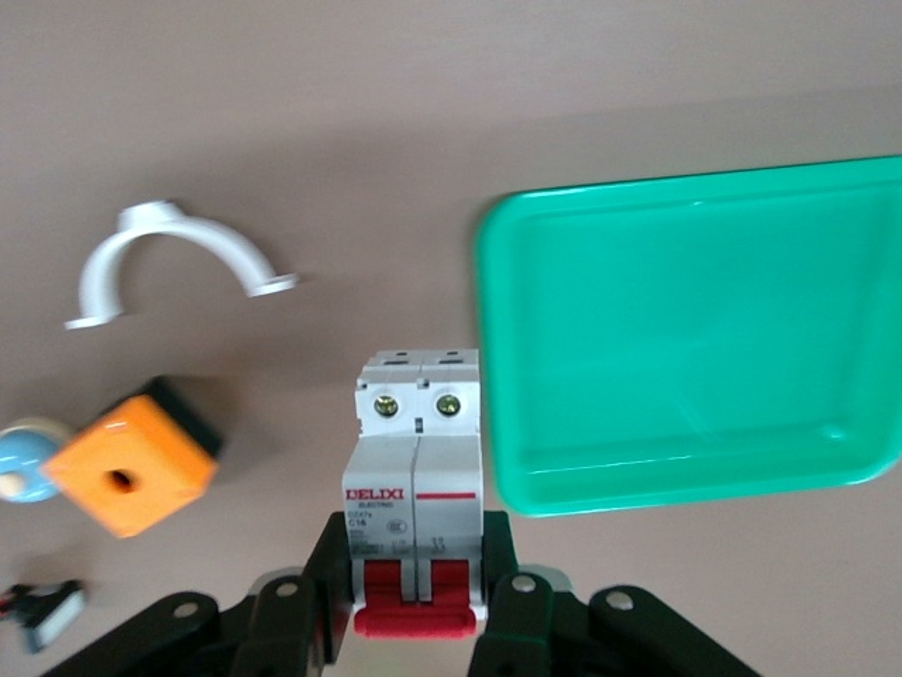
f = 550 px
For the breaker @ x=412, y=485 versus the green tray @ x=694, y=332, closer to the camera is the breaker.
